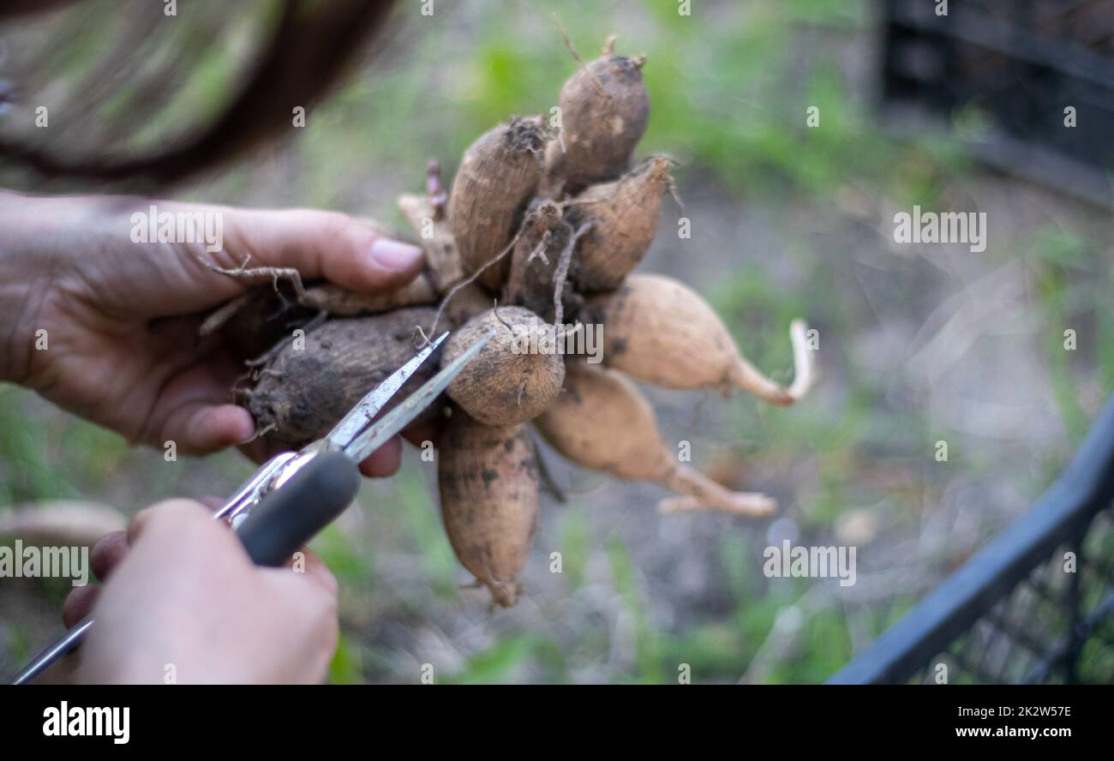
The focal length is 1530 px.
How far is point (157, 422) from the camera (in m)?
0.562
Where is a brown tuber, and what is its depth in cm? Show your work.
Location: (630, 439)
Endpoints: (558, 397), (765, 515)
Span in pixels = √((765 - 558)² + (515 - 397)²) = 238 px
Physical span ≈ 8.1 cm
Distance = focal length × physical span / span in pixels = 1530 × 8.1 / 238 = 52.1 cm
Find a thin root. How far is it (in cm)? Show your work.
Location: (472, 278)
Endpoints: (429, 329), (524, 226)
Span in pixels = √((524 - 429)² + (329 - 226)²) = 140 px
Physical span ≈ 4.4 cm
Distance = focal length × physical span / span in pixels = 1530 × 4.4 / 140 = 48.1 cm
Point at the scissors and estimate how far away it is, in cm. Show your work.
Location: (305, 482)
Endpoints: (11, 682), (493, 334)
Span in pixels = √((493 - 11)² + (682 - 334)²) = 594 px
Physical span ≈ 16.1 cm
Distance = focal length × physical span / span in pixels = 1530 × 16.1 / 594 = 41.5 cm
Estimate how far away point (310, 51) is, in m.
0.416
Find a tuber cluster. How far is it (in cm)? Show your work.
Location: (519, 288)
Endpoints: (270, 439), (800, 323)
Span in pixels = √((800 - 270)² + (439 - 323)²) = 543 px
Physical span ≈ 17.1 cm
Distance = focal length × physical span / span in pixels = 1530 × 17.1 / 543 = 48.2 cm
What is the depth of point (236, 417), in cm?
49.3
